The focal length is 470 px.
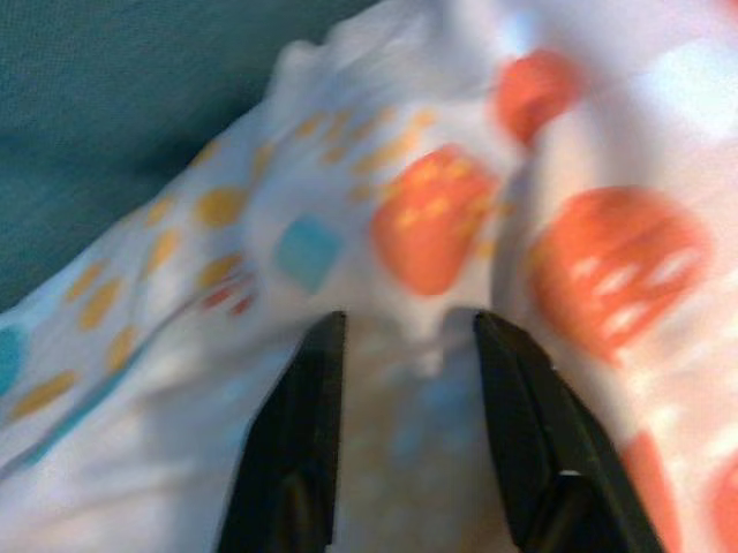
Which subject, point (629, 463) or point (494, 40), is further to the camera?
point (494, 40)

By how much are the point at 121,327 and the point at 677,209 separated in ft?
0.494

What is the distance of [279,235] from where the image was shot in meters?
0.119

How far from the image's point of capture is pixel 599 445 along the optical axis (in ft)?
0.240

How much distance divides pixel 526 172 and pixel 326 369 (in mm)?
63

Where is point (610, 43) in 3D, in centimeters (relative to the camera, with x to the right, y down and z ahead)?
(5.4, -5.1, 10.5)

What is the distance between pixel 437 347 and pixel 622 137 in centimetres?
6.0

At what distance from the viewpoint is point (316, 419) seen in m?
0.077

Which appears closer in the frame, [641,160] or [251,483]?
[251,483]

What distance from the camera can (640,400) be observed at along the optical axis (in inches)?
3.39

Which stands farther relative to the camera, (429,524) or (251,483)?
(429,524)

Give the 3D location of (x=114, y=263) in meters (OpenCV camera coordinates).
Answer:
(-0.086, -0.003, 0.158)

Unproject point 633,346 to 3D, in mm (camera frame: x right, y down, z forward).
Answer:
(51, 14, 89)

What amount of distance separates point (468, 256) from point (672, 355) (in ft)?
0.144

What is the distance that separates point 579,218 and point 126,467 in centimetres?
11.9

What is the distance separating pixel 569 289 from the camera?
3.89 inches

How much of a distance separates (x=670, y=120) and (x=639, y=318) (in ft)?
0.132

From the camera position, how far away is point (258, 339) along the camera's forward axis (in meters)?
0.117

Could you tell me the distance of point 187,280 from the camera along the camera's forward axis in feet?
0.435

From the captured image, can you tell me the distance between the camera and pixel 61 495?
0.360ft

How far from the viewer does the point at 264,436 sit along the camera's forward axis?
7.5 cm
